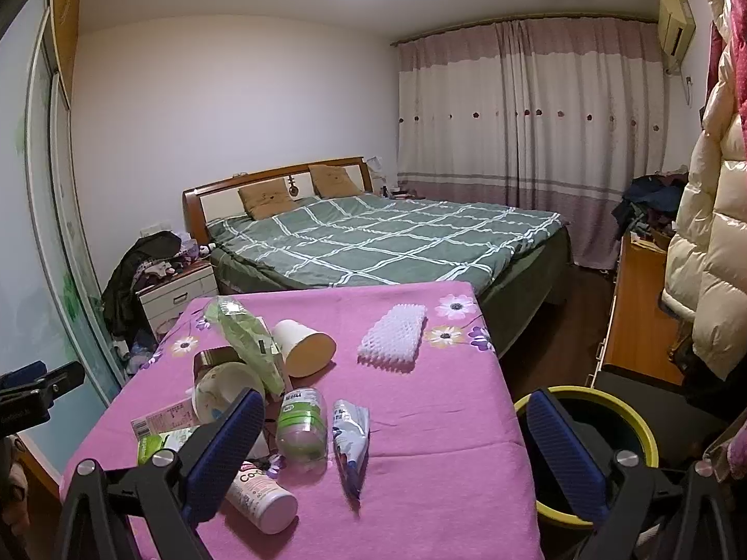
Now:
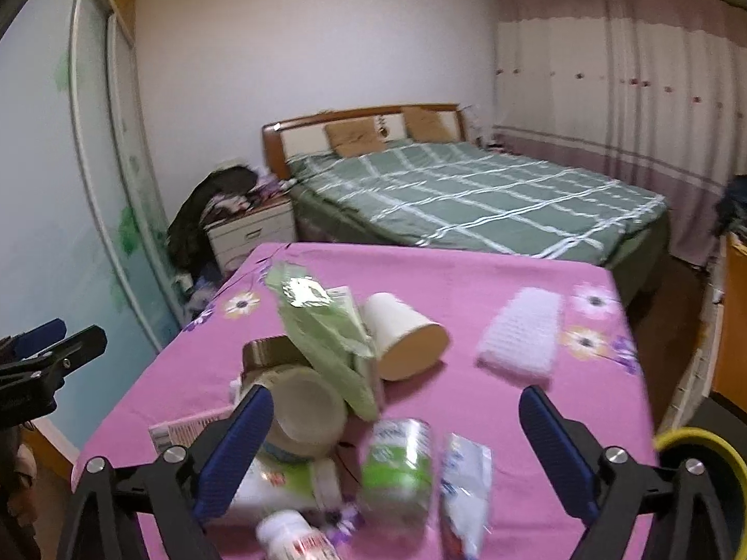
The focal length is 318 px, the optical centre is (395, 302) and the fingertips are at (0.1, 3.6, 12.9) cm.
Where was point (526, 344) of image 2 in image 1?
[394, 342]
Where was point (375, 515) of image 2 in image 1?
[291, 458]
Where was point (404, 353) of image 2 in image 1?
[302, 355]
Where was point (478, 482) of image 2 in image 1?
[358, 426]
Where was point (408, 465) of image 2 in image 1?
[305, 411]
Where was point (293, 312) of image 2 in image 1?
[227, 323]
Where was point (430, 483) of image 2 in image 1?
[323, 427]
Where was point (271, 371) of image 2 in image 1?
[215, 367]
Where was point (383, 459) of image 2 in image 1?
[288, 411]
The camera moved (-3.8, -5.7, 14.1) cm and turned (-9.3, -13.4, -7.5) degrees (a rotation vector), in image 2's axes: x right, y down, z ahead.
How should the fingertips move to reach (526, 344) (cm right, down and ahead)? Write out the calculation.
Same point in image 1: (394, 342)
Lens distortion: too large to triangulate
Depth by eye ≈ 32.3 cm
Right of the camera ≈ 14.3 cm
Down from the camera ≈ 4.5 cm
Offset = (right, down, depth) − fingertips = (14.3, 4.5, 32.3) − (0.1, 3.6, 12.9) = (14.2, 0.9, 19.4) cm
If I closed now, would that point be between the fingertips? no
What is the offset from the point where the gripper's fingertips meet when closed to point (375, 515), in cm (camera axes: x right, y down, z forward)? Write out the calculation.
Same point in image 1: (291, 458)
Lens distortion: too large to triangulate
Depth by eye ≈ 18.4 cm
Right of the camera ≈ -1.3 cm
Down from the camera ≈ 14.8 cm
Offset = (right, down, depth) − fingertips = (-1.3, 14.8, 18.4) − (0.1, 3.6, 12.9) = (-1.4, 11.2, 5.5) cm
If I closed now, would that point be between the fingertips? no
